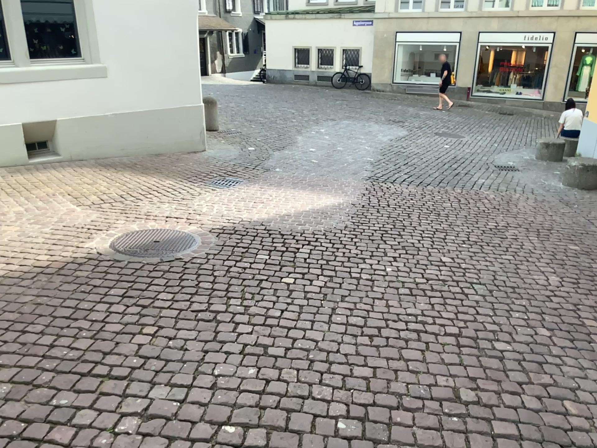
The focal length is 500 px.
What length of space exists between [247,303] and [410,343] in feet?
3.51

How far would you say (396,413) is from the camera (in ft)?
7.30

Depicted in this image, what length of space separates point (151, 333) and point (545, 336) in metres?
2.35

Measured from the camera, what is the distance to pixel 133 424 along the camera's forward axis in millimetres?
2078

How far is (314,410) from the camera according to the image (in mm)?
2221

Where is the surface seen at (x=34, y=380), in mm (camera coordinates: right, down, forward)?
(-1225, 739, 2346)

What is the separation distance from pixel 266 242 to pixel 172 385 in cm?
221

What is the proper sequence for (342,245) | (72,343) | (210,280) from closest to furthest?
(72,343), (210,280), (342,245)

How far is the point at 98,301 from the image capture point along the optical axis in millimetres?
3170

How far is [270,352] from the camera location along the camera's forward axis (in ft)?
8.79

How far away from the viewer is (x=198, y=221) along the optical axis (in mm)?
4973

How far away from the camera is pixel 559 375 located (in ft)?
8.53

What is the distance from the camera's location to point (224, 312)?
3.11m

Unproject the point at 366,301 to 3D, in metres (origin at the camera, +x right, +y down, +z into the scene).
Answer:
(0.50, 0.52, 3.38)

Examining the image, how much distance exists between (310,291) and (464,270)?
4.58 ft

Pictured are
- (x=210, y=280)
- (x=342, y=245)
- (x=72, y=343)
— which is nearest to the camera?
(x=72, y=343)

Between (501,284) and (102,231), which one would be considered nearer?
(501,284)

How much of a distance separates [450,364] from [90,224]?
354 centimetres

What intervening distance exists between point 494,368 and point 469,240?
7.87 ft

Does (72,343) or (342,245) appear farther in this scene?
(342,245)

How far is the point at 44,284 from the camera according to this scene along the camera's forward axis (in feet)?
11.0

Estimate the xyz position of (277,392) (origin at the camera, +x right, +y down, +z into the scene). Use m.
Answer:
(-0.08, 0.79, 2.34)
